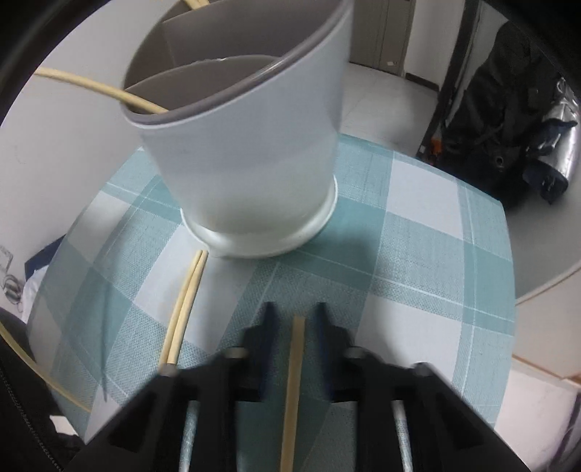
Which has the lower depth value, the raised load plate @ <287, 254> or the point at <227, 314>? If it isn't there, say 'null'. null
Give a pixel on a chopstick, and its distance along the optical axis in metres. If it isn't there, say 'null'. <292, 392>, 0.10 metres
